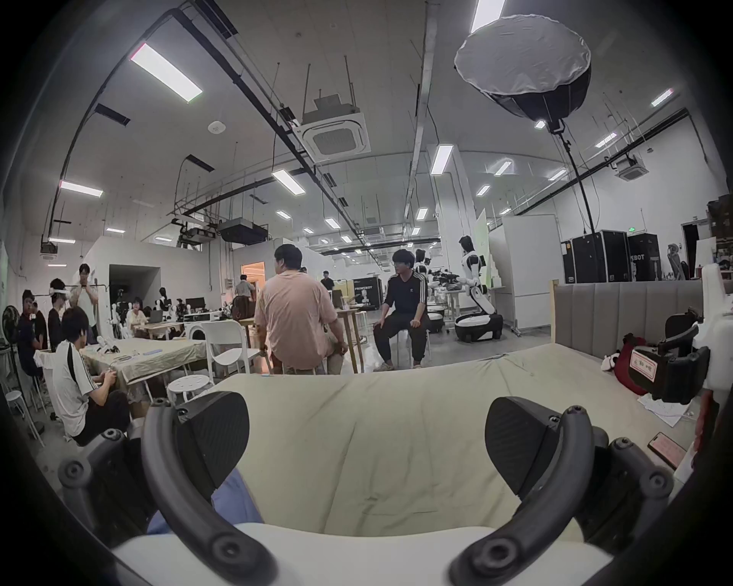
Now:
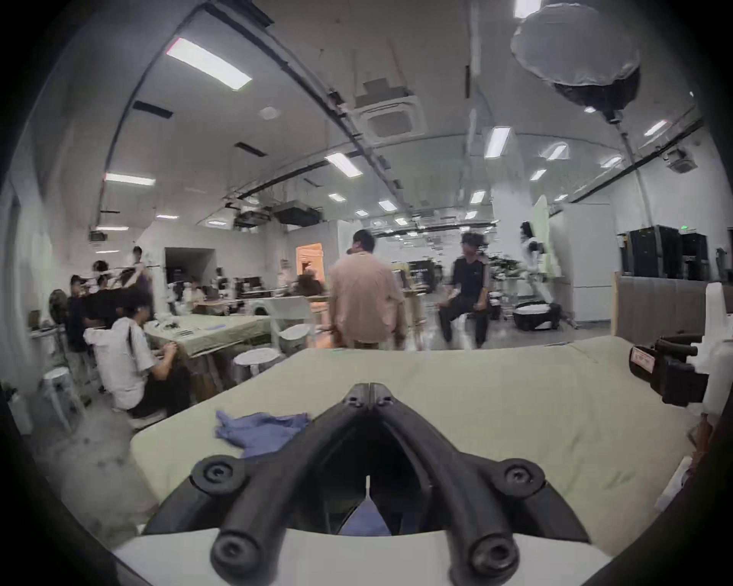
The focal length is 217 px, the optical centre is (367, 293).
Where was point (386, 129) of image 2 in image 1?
[331, 146]
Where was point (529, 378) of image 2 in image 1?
[455, 399]
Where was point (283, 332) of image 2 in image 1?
[218, 357]
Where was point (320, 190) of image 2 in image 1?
[266, 207]
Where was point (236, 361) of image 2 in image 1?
[170, 387]
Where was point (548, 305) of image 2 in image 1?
[488, 315]
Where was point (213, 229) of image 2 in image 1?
[159, 246]
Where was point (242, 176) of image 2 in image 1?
[189, 191]
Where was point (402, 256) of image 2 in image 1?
[348, 273]
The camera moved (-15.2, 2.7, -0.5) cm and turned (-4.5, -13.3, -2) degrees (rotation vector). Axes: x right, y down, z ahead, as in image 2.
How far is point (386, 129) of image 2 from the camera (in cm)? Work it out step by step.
Same point in image 1: (331, 146)
Lens distortion: too large to triangulate
Estimated depth ≈ 277.7 cm
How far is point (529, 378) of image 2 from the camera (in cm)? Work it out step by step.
Same point in image 1: (455, 399)
Lens distortion: too large to triangulate
Estimated depth ≈ 63.8 cm
